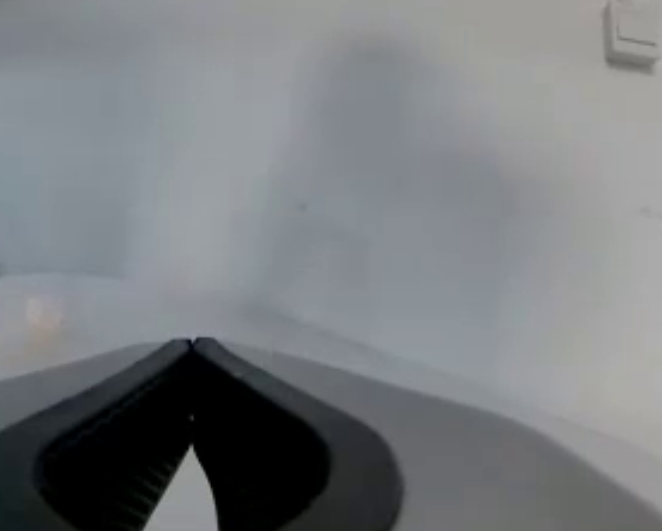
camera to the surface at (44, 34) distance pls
33.6 in.
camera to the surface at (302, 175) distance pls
26.7 in.
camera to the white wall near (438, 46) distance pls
22.9 in.
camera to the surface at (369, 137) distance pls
25.1 in.
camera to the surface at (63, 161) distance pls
34.1 in.
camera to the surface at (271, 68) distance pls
26.0 in.
